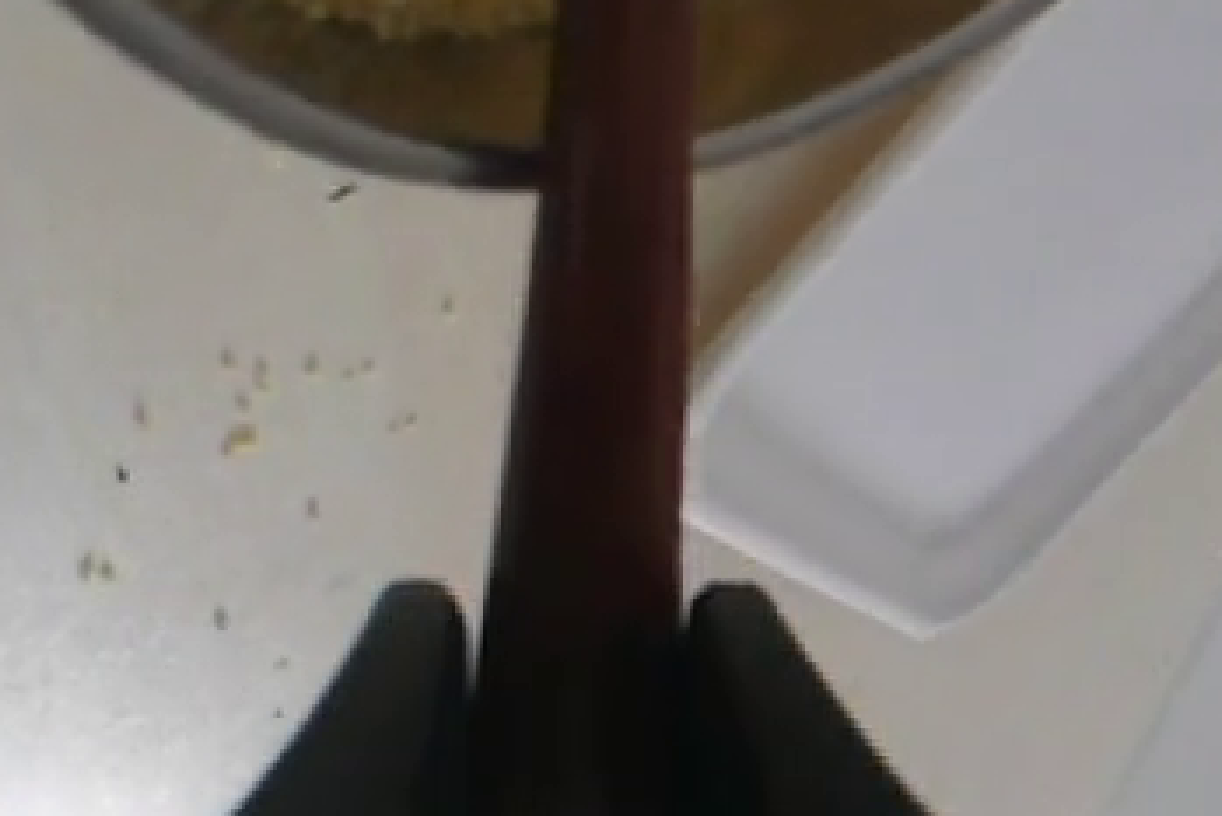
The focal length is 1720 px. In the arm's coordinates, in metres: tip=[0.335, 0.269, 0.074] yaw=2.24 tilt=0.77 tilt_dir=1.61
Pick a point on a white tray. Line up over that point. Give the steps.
White tray: at (1083, 229)
Going straight down, the gripper lands at: (51, 101)
Offset right in the picture: about 0.191 m
Offset up in the picture: about -0.124 m
Picture right, in the arm's axes = (cos(yaw), sin(yaw)) = (cos(2.24), sin(2.24)) = (-0.620, 0.784)
Picture up, in the arm's axes = (-sin(yaw), cos(yaw)) = (-0.784, -0.620)
Move = offset right * picture right + offset up * picture up = 0.191 * (-0.620, 0.784) + (-0.124) * (-0.784, -0.620) = (-0.021, 0.227) m
Goal = tip + move = (0.335, 0.269) + (-0.021, 0.227) = (0.314, 0.496) m
Distance to move = sqrt((-0.021)^2 + 0.227^2) = 0.228 m
Lined up to begin with (within 0.02 m)? 0.228 >= 0.02, so no
